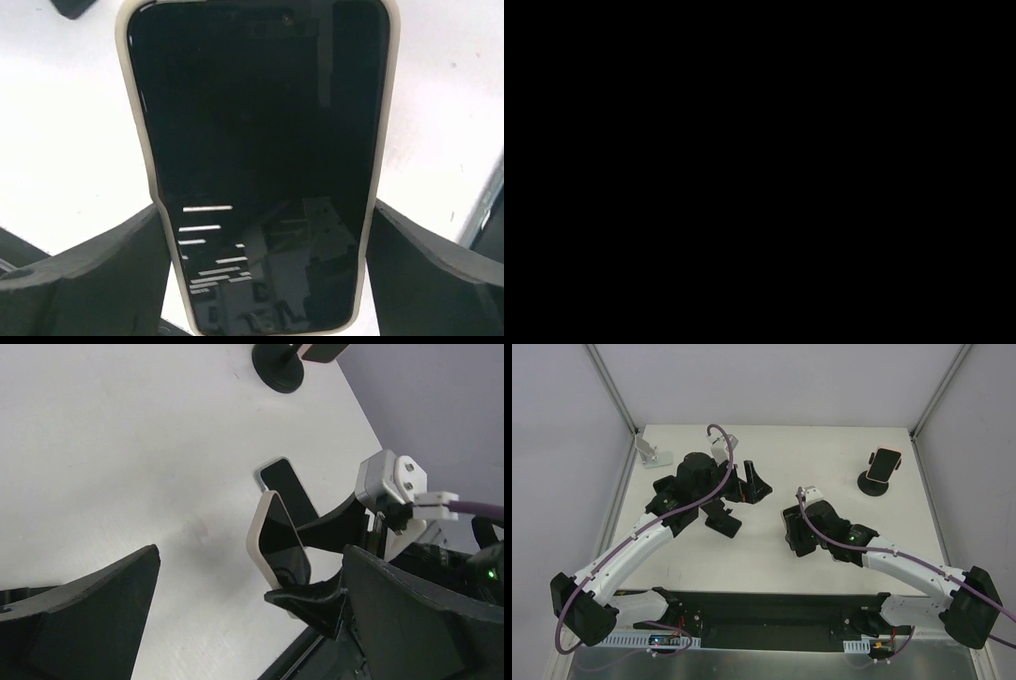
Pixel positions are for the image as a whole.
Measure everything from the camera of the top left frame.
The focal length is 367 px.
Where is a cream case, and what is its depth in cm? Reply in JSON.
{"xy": [258, 147], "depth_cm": 10.8}
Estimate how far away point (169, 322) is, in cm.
28.0
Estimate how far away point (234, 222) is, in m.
0.121
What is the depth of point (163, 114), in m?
0.101
